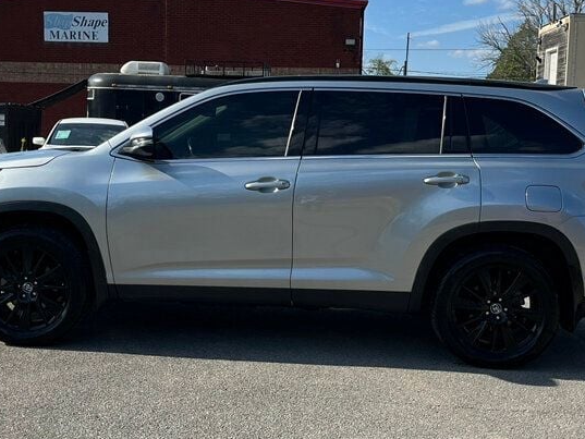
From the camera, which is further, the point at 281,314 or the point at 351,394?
the point at 281,314

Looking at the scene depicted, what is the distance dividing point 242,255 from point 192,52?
27.3 metres

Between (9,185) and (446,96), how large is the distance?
291 centimetres

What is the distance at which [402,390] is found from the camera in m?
4.62

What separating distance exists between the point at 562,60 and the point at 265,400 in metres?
12.6

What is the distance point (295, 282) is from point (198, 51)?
1077 inches

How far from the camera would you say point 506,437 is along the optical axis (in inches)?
157

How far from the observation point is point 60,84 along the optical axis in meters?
31.8

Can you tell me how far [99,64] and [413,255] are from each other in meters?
28.8

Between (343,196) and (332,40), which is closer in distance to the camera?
(343,196)

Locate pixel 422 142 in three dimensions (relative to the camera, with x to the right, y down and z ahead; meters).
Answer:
(0.84, -0.50, 5.11)

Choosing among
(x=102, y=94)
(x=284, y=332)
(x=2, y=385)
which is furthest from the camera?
(x=102, y=94)

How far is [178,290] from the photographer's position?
5.13m

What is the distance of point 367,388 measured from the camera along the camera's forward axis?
4.64 m

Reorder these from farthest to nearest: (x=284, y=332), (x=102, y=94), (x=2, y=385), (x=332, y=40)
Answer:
(x=332, y=40) > (x=102, y=94) > (x=284, y=332) > (x=2, y=385)

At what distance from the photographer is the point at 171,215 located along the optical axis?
5021 mm

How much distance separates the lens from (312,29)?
30901 millimetres

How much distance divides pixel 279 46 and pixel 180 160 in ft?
87.7

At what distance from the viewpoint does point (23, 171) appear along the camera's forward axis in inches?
203

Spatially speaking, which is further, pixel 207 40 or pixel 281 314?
pixel 207 40

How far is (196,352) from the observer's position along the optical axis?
523 cm

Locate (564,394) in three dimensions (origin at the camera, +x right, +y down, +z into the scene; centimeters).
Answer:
(159, 102, 467)

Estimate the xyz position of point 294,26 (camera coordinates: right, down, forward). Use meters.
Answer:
(0.08, -7.58, 30.86)
